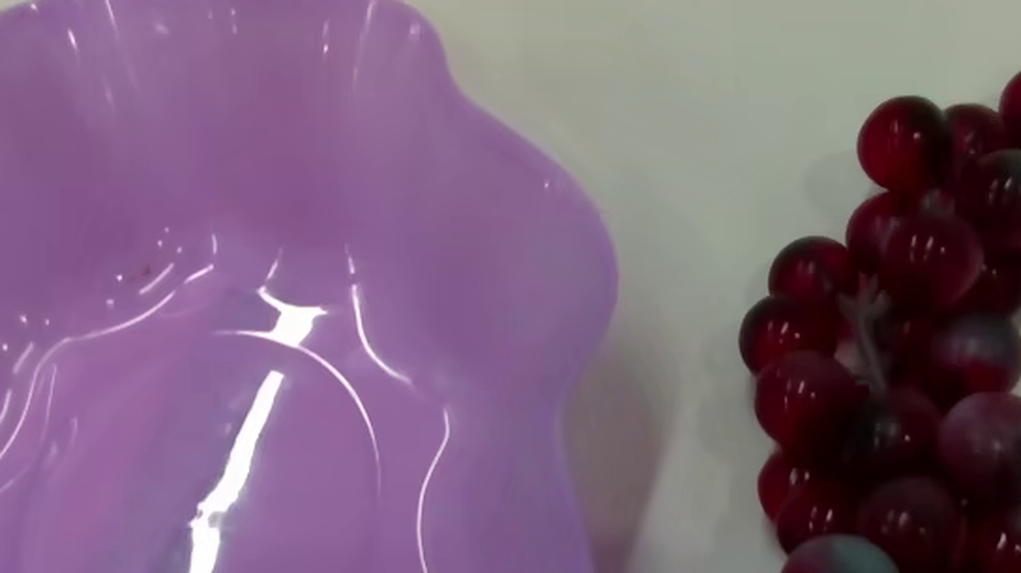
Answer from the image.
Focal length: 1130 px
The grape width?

About 16 millimeters, judging by the image.

